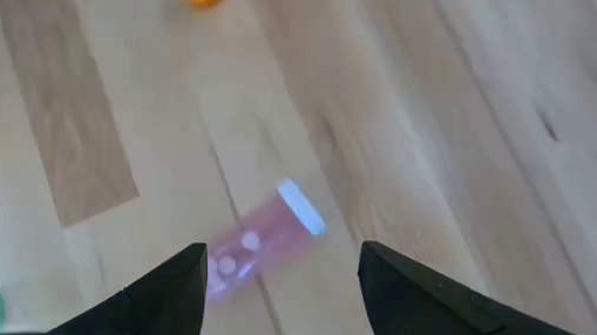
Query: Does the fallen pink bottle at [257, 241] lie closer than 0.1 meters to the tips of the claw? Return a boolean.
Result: true
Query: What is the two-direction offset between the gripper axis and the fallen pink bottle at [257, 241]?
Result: left 0.007 meters, down 0.027 meters
